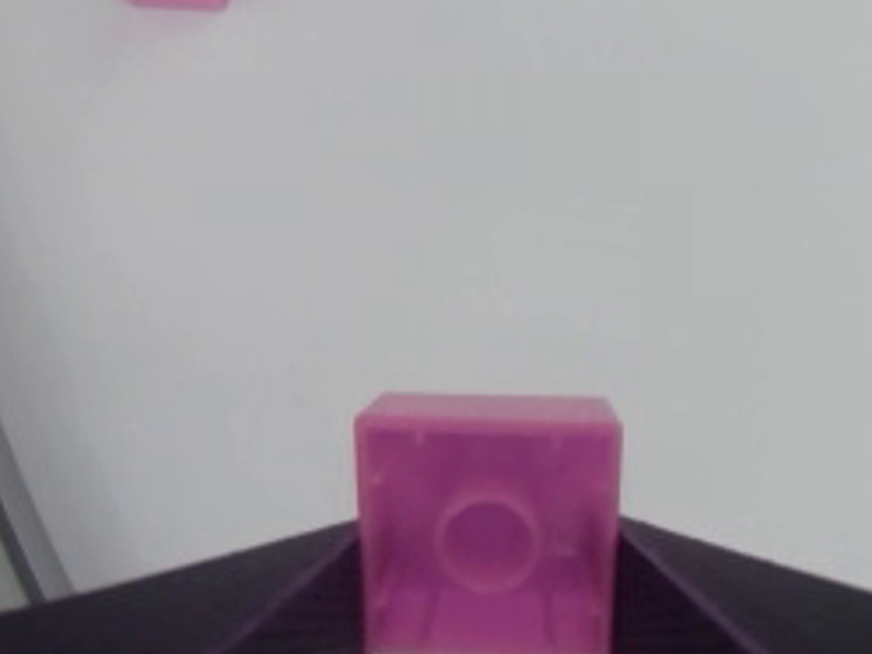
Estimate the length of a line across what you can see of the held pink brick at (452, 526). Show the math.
Physical size ~ 3.1 cm
Opposite edges: (360, 525), (619, 530)
Size in pixels = sqrt((619 - 360)**2 + (530 - 525)**2) = 259 px
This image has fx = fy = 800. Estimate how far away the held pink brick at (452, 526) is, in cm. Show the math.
Depth = focal length * physical size / size in pixels = 800 * 3.1 / 259 = 9.6 cm
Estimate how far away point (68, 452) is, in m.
0.198
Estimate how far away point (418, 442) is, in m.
0.091
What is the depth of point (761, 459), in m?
0.191
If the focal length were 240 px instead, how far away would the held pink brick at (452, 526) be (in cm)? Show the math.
Depth = focal length * physical size / size in pixels = 240 * 3.1 / 259 = 2.9 cm
